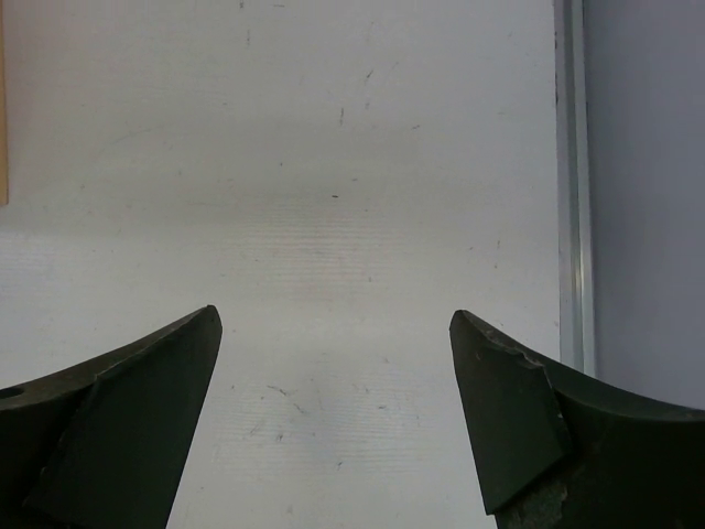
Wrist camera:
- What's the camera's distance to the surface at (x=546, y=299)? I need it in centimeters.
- 35.8 cm.
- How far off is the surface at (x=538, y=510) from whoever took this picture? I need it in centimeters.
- 8.1 cm.
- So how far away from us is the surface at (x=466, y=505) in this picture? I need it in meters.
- 0.339 m.
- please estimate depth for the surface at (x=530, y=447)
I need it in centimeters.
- 8.4 cm.
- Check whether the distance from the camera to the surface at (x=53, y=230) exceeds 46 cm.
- No.
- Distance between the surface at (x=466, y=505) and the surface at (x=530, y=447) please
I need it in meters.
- 0.301 m.
